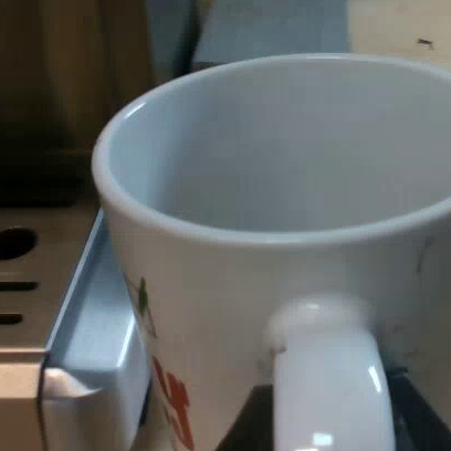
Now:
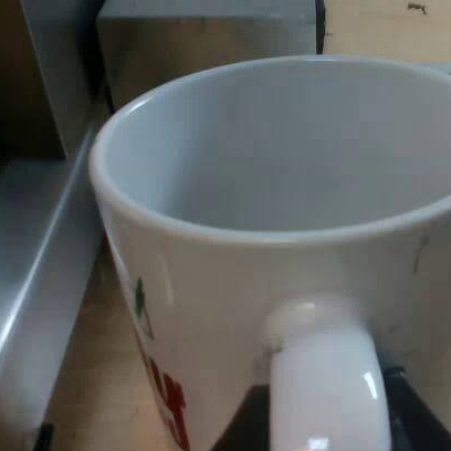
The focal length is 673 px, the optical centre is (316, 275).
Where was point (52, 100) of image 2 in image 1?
hidden
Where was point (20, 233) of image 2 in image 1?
hidden
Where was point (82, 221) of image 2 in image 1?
hidden
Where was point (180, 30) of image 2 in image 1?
hidden
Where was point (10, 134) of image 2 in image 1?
hidden
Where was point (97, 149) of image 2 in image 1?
moved
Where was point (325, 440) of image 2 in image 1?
moved
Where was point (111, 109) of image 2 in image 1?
hidden
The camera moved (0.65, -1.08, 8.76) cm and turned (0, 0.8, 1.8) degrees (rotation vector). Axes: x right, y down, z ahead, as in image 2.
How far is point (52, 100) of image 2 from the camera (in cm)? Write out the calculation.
Same point in image 1: hidden, so can't triangulate
Estimated depth: about 20.9 cm
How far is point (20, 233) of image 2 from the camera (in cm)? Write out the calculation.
Same point in image 1: hidden, so can't triangulate
Estimated depth: about 19.1 cm
